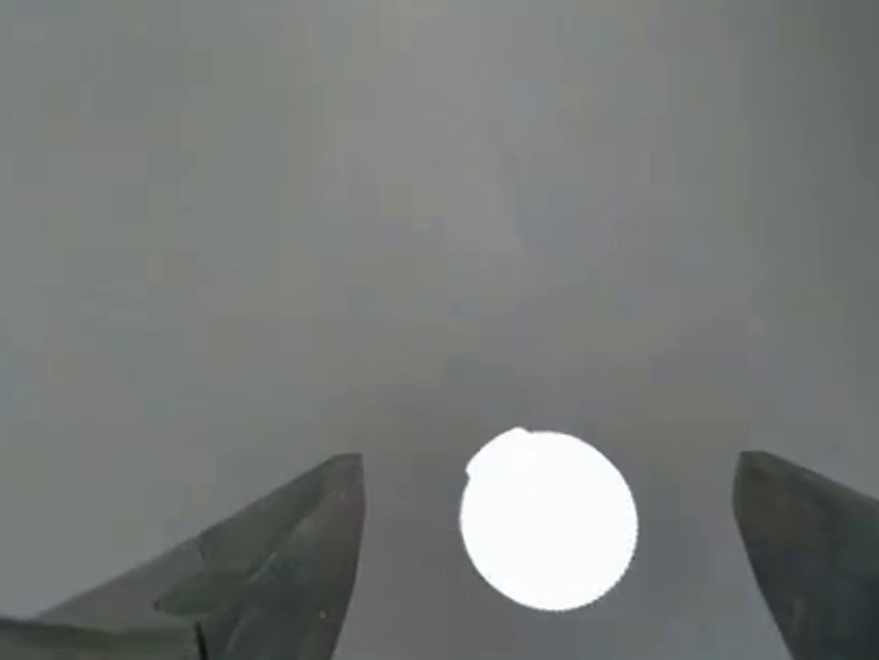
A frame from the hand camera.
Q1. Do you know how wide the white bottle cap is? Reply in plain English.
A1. From the image, the width of the white bottle cap is estimated at 2.9cm.

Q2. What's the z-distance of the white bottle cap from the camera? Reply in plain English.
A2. The distance from the camera to the white bottle cap comes out to 10.8cm.

